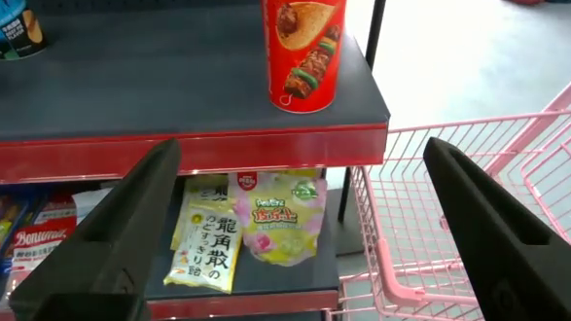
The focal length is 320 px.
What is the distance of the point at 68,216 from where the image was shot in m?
0.660

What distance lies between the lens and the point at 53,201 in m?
0.705

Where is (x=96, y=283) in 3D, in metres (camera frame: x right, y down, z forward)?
(-0.040, 0.026, 0.065)

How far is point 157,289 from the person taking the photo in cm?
60.0

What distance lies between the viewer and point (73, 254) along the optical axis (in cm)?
7.1

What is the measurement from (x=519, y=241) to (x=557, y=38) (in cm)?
310.1

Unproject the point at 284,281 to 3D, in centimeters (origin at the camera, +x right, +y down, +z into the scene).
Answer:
(-0.2, 24.6, 63.6)

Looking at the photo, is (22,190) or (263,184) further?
(22,190)

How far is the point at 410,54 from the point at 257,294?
2.072m

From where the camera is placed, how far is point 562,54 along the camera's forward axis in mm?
2198

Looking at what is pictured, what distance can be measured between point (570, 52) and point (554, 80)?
0.414 meters

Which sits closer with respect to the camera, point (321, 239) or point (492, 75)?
point (321, 239)

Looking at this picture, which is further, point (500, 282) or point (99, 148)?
point (99, 148)

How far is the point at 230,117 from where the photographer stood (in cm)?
29.4

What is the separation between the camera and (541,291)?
69 millimetres

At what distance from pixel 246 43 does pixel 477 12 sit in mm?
2895

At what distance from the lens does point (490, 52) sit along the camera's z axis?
7.277 ft
